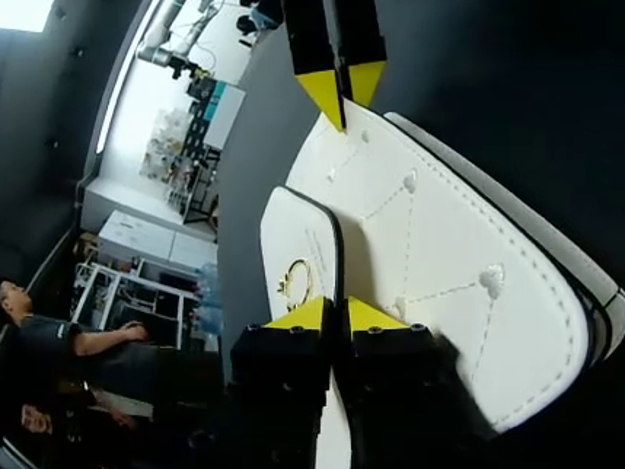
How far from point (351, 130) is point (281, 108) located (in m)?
0.433

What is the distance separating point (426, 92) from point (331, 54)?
0.080 m

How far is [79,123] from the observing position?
4315 mm

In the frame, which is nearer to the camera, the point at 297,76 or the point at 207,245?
the point at 297,76

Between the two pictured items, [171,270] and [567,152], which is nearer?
[567,152]

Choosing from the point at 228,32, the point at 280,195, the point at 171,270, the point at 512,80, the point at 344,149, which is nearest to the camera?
the point at 512,80

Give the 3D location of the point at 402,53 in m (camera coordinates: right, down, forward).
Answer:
(0.075, -0.151, 0.219)

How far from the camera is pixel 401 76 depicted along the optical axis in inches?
8.38

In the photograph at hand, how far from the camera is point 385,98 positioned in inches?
8.94

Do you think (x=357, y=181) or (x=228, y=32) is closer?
(x=357, y=181)

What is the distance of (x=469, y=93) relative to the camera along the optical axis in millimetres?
146

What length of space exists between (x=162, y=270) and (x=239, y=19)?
4634mm

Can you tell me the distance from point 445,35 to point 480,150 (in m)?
0.107

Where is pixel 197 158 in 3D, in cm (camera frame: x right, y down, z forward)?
(-212.8, -134.1, 525.9)

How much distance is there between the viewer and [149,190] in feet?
18.266

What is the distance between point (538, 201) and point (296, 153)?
324mm

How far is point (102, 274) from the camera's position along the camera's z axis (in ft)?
12.214

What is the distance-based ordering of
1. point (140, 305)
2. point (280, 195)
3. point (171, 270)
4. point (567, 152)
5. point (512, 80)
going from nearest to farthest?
point (567, 152), point (512, 80), point (280, 195), point (140, 305), point (171, 270)

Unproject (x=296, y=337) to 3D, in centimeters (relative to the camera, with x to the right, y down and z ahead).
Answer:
(-0.5, 3.1, 9.0)

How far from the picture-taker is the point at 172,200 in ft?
18.691

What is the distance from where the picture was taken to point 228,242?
0.646m

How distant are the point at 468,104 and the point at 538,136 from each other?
5.4cm

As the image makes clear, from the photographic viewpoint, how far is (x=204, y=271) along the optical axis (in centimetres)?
408.6
